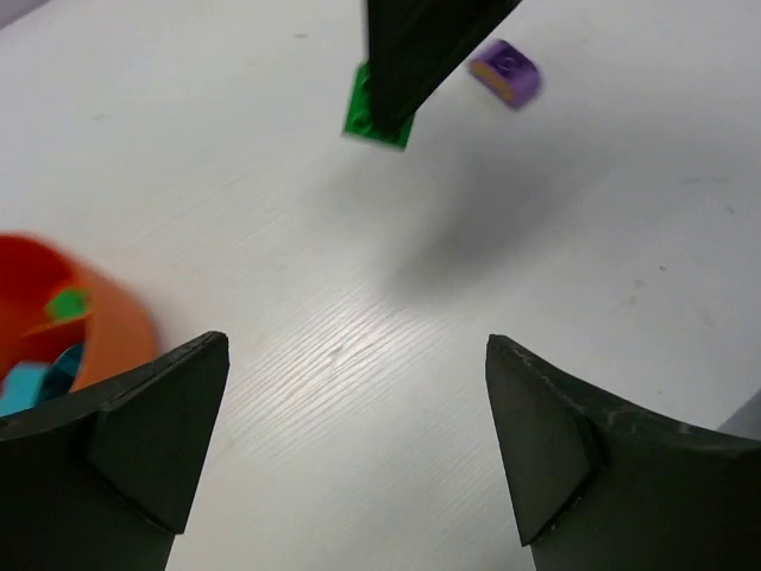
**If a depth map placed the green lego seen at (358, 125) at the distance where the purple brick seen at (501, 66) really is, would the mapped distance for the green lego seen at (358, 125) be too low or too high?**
too high

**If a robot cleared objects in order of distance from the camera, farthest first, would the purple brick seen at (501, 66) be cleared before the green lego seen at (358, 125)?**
yes

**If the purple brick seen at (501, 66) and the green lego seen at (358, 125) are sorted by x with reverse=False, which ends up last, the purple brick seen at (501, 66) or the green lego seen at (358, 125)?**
the purple brick

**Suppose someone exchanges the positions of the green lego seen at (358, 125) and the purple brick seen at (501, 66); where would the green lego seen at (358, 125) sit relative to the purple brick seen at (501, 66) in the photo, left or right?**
right

